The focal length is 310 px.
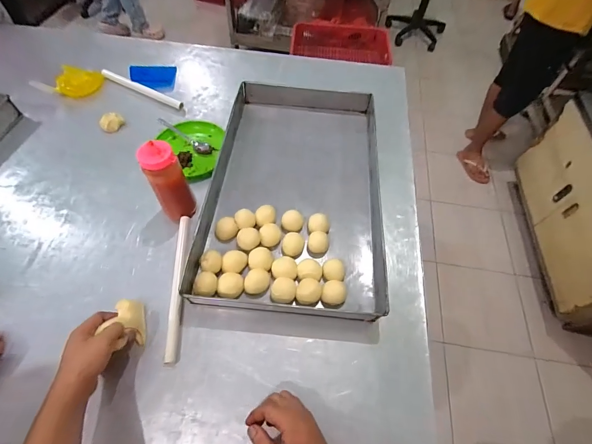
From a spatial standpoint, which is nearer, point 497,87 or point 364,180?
point 364,180

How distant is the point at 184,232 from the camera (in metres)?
0.639

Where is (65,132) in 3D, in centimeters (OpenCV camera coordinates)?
(-58.6, -22.8, 78.9)

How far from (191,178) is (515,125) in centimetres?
207.2

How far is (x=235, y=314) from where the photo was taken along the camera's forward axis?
57.0cm

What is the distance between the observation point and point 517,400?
49.06 inches

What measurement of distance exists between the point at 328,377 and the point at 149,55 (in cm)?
105.9

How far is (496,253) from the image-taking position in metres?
1.575

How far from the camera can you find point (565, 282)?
1291 mm

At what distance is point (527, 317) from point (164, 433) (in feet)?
5.152

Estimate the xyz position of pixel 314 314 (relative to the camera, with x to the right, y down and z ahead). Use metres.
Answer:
(0.035, 0.171, 0.578)

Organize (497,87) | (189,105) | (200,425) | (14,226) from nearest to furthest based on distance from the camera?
(200,425), (14,226), (189,105), (497,87)

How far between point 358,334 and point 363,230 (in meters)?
0.218

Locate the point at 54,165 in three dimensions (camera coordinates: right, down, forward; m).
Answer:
(-0.561, -0.131, 0.722)

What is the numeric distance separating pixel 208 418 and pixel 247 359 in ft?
0.334

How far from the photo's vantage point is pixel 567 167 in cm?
133.1

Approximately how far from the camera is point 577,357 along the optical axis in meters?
1.333

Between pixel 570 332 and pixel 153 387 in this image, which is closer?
pixel 153 387

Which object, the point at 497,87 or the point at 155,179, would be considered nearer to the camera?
the point at 155,179

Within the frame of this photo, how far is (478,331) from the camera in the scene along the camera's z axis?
4.563 ft

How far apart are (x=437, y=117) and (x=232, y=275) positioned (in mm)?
1976

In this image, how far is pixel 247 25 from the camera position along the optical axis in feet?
6.867

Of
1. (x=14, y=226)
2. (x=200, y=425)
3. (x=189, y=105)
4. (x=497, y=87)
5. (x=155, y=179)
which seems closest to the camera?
(x=200, y=425)
